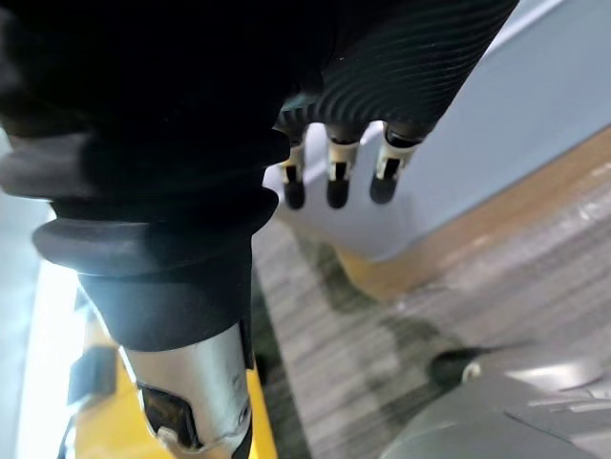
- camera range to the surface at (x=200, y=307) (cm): 6.8
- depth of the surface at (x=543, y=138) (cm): 36.7
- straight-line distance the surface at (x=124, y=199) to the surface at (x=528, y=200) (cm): 62.6
